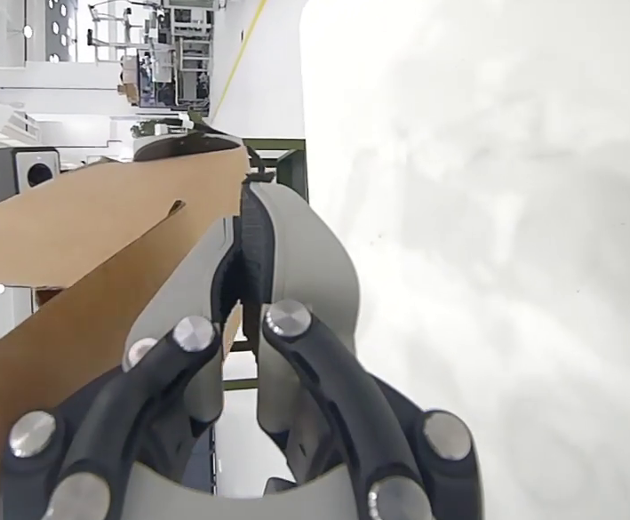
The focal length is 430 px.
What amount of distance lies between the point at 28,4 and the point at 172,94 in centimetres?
290.3

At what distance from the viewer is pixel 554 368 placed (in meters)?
0.287

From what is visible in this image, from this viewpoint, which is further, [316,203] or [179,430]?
[316,203]

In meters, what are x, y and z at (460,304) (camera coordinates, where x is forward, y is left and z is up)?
(0.369, -0.116, -0.036)

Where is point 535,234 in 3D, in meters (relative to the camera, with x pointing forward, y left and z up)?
(0.287, -0.139, 0.016)

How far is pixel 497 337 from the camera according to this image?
0.334m

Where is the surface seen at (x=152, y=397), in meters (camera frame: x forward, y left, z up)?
(0.070, 0.027, -0.023)

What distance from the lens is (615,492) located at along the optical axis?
0.255 meters

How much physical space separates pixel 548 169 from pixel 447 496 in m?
0.252

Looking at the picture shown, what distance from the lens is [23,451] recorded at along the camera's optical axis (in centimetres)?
6.4

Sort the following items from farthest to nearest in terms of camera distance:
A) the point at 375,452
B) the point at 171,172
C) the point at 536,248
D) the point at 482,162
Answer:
the point at 482,162, the point at 536,248, the point at 171,172, the point at 375,452

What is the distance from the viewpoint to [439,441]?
0.075 metres

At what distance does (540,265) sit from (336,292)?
0.757ft

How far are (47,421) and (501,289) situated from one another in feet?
1.012

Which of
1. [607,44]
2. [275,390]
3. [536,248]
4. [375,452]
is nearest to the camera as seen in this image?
[375,452]

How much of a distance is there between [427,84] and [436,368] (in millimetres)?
256

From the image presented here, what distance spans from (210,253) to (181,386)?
3.9 cm

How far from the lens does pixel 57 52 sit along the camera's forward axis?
534.2 cm

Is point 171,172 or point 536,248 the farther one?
point 536,248

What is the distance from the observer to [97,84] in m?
4.103

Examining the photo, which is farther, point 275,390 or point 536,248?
point 536,248

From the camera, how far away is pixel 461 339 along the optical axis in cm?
37.5

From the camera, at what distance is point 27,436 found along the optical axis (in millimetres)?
66
